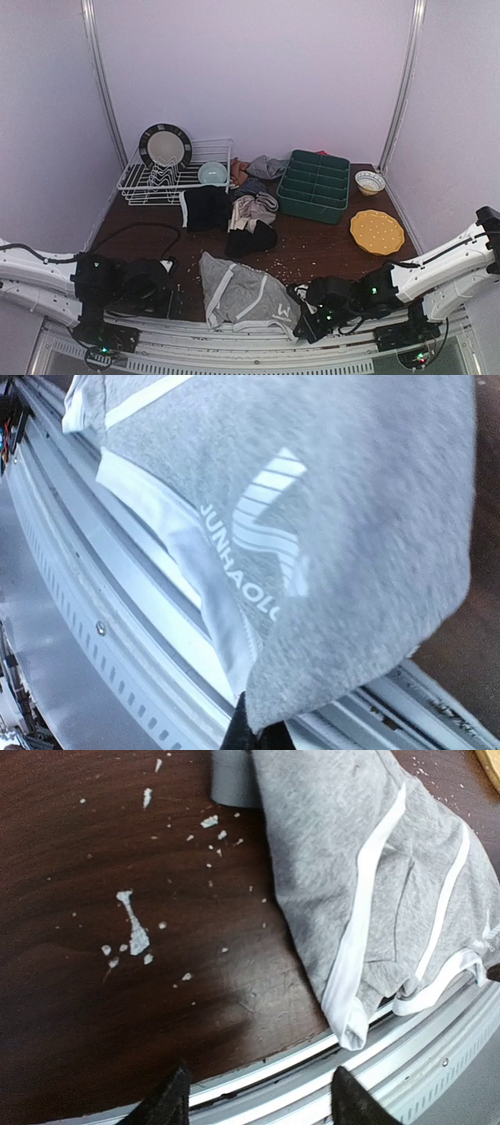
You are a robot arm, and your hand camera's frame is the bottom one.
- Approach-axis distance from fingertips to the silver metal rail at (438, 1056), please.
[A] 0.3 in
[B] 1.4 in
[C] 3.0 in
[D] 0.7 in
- C
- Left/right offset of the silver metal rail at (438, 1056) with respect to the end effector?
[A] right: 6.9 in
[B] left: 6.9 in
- A
